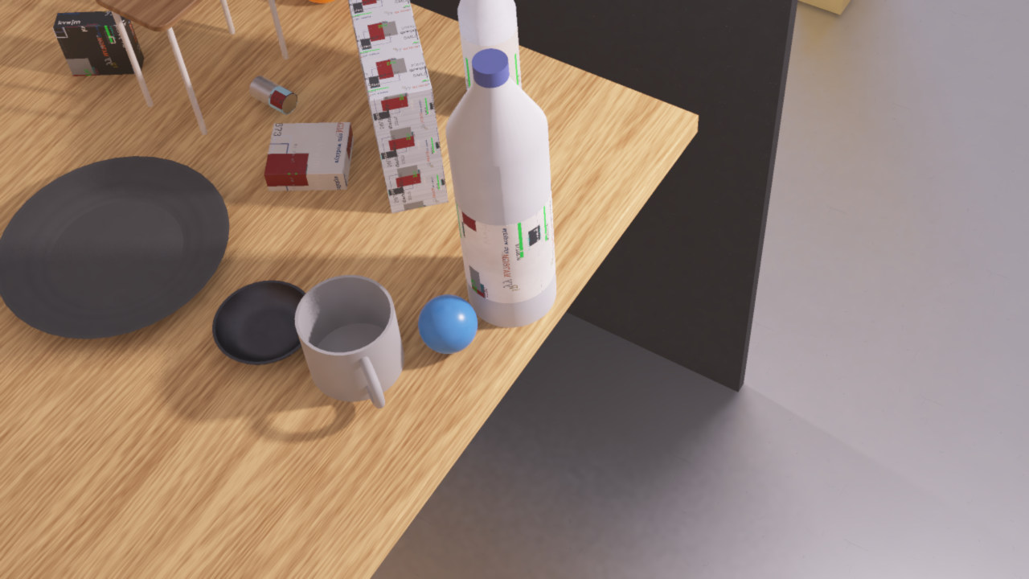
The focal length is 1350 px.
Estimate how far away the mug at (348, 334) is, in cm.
126.5
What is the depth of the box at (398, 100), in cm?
128.7
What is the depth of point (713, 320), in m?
2.140
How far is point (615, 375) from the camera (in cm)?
228.5
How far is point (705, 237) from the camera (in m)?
1.997
